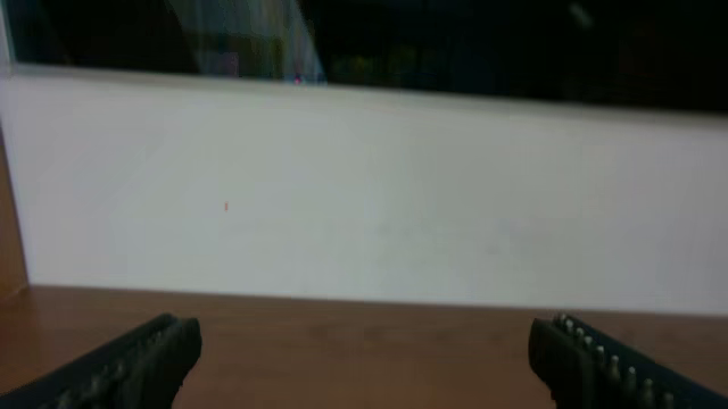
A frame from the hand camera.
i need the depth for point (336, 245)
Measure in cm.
65.7
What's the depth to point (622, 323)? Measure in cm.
68.2
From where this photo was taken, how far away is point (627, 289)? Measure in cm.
71.5
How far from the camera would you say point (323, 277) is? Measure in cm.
67.2
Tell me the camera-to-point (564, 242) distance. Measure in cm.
68.1
